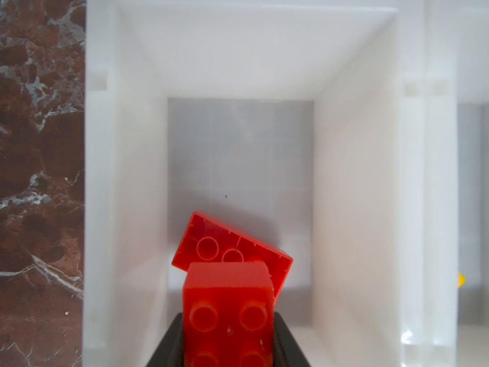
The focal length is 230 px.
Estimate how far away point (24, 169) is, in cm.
15.6
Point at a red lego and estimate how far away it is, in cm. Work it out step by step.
Position in the image: (227, 290)
Endpoints: (183, 324), (272, 323)
Size in pixels = sqrt((272 - 183)^2 + (324 - 323)^2) = 89 px
Physical size: about 3.0 cm
Depth = focal length * physical size / size in pixels = 230 * 3.0 / 89 = 7.8 cm
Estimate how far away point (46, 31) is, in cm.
15.7
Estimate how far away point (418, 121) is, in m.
0.083
